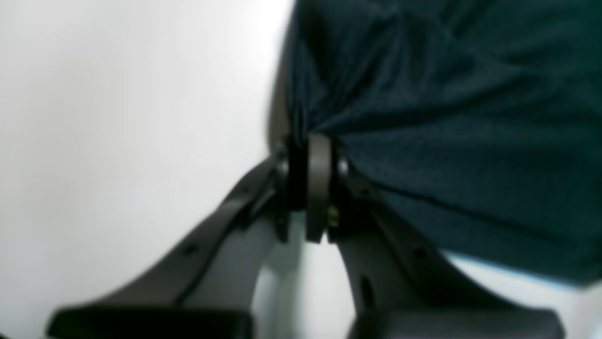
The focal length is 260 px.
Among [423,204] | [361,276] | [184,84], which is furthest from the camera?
[423,204]

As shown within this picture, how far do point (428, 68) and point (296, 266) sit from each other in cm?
13.6

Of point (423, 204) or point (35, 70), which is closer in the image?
point (35, 70)

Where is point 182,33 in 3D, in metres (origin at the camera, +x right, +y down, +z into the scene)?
(-0.057, -0.064, 0.117)

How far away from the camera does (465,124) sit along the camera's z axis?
160mm

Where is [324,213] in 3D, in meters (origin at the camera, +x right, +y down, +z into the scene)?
(0.007, 0.016, 0.101)

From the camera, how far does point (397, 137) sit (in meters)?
0.15

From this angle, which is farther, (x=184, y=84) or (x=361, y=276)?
(x=184, y=84)

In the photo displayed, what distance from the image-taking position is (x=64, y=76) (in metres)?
0.10

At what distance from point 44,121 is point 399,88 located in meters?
0.17

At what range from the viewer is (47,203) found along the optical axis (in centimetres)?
10.3

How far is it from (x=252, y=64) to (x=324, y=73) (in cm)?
3.7

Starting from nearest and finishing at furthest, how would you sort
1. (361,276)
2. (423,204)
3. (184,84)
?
(361,276) → (184,84) → (423,204)

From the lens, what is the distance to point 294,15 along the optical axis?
5.05 inches

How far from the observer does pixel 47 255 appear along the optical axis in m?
0.10

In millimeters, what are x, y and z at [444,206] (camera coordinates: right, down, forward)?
(90, 23, 166)

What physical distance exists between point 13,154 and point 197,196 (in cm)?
7.2

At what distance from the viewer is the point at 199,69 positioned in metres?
0.12

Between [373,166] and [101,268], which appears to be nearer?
[101,268]

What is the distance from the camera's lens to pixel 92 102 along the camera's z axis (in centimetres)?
10.8

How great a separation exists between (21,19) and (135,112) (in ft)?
0.17

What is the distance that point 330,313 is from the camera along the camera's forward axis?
0.14 m

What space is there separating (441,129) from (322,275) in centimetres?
11.2
